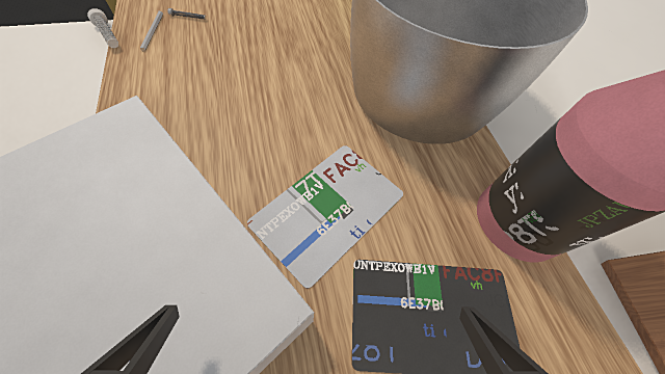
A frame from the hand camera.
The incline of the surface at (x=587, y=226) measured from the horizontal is 90 degrees.
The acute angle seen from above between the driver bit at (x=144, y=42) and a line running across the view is 90 degrees.
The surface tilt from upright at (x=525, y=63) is 1 degree.
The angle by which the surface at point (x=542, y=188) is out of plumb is 0 degrees.
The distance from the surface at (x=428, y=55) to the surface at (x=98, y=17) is 0.270 metres.
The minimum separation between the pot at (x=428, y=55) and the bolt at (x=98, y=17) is 0.186 metres.
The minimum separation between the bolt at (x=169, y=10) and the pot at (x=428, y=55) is 0.141 metres.
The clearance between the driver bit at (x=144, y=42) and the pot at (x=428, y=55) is 0.167 metres.
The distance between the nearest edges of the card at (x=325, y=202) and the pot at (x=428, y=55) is 0.031 metres.
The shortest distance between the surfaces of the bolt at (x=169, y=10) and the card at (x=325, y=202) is 0.181 metres.
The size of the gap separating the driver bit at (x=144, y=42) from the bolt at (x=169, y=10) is 0.005 metres.
